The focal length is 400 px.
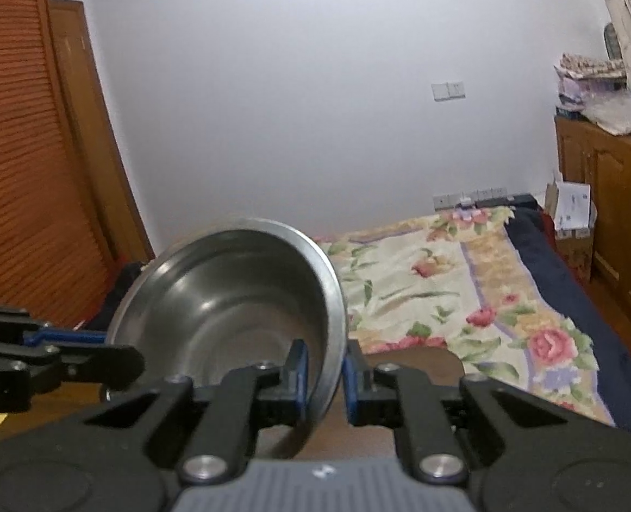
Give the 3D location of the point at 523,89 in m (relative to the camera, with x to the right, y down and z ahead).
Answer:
(1.089, -0.881, 1.786)

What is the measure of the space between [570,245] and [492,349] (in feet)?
3.963

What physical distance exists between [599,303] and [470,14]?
1.552m

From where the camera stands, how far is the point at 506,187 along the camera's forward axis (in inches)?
79.58

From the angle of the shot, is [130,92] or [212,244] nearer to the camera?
[212,244]

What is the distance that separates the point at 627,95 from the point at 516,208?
2.994 ft

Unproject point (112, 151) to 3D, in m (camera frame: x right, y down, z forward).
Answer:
(-1.237, -0.634, 2.167)

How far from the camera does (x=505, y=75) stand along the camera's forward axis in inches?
69.94

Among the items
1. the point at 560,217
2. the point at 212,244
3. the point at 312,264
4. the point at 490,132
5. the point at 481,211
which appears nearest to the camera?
the point at 312,264

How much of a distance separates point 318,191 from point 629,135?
160.1 cm

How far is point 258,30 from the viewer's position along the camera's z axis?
1881 millimetres

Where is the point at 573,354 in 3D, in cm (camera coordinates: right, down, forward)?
(52.5, 20.3, 68.4)

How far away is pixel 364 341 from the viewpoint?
0.948 metres

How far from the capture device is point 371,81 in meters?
1.920

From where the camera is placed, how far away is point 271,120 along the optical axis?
208.5 centimetres

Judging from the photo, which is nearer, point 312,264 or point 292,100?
point 312,264

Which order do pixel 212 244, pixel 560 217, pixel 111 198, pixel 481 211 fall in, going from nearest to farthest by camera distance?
pixel 212 244 < pixel 481 211 < pixel 560 217 < pixel 111 198

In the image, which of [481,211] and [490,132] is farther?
[490,132]

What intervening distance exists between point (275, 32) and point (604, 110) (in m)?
1.659

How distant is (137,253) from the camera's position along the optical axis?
2.301m

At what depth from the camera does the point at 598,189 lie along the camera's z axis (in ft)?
4.833

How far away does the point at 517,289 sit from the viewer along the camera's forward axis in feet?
3.094

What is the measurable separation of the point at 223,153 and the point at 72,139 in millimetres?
1042
